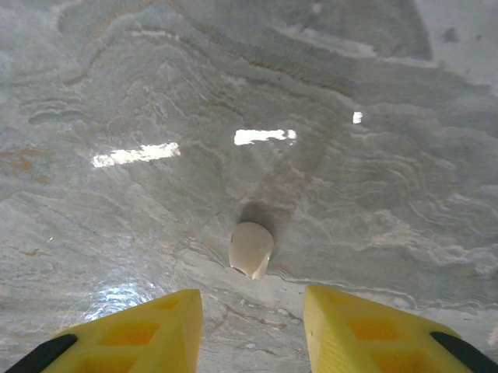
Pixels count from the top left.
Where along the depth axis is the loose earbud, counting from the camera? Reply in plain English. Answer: Looks like 10.8 cm.
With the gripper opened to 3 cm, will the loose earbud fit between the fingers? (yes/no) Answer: Yes.
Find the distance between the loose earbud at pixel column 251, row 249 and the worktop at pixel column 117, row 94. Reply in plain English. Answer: Straight line: 6.5 cm.
